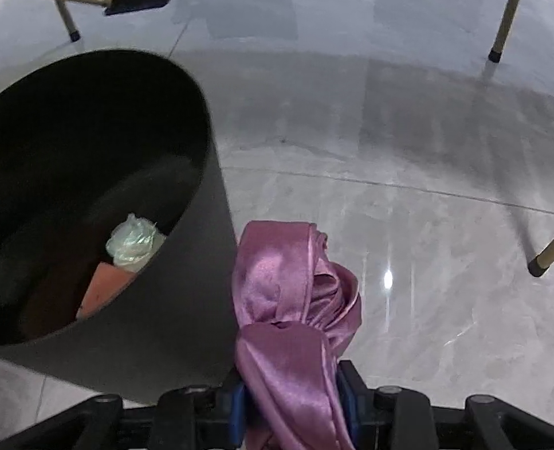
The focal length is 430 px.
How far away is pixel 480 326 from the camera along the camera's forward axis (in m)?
0.43

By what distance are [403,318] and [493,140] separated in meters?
0.32

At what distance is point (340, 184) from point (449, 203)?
14.4 cm

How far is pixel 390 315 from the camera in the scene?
44.8cm

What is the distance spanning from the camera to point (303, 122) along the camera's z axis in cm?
59.6

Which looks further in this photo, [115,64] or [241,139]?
[241,139]

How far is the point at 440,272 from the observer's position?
470 mm

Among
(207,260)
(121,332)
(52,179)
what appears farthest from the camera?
(52,179)

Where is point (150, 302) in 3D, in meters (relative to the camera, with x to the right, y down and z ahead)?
(-0.063, 0.037, 0.202)

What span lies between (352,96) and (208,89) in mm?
222

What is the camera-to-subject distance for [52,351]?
17.8cm

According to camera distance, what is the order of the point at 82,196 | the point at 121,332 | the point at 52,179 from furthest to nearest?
the point at 82,196, the point at 52,179, the point at 121,332

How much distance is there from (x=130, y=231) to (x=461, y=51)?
63.7cm

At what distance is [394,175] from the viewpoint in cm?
54.2

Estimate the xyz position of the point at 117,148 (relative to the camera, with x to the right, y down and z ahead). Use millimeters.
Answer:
(-140, -69, 355)

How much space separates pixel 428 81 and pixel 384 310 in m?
0.40

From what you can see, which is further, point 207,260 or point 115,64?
point 115,64

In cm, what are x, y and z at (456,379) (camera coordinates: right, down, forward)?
(19.2, 16.3, 40.6)

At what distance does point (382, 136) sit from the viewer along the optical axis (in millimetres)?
577

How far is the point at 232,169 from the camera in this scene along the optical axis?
559 mm

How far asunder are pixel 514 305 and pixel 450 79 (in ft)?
1.28

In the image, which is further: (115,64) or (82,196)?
(82,196)

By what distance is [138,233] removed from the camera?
16.58 inches
